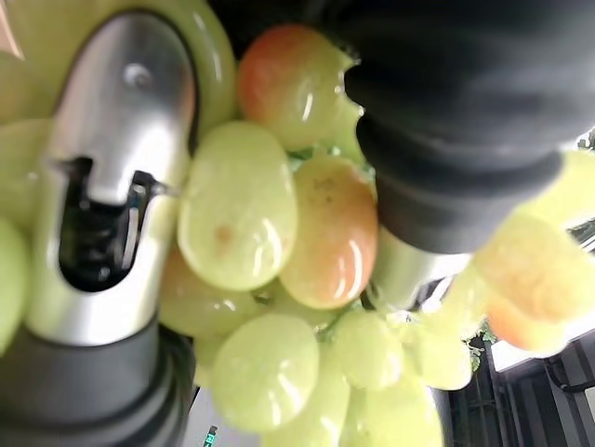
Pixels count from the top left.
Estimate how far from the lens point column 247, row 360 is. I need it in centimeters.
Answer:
Somewhere near 8.4 centimeters.
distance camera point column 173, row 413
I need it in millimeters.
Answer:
83 millimeters.
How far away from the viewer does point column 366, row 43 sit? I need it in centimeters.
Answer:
That's 6.3 centimeters.
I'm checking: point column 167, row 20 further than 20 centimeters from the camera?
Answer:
No
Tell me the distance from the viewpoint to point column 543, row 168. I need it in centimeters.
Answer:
The camera is 6.5 centimeters from point column 543, row 168.
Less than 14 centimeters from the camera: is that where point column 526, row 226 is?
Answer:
Yes
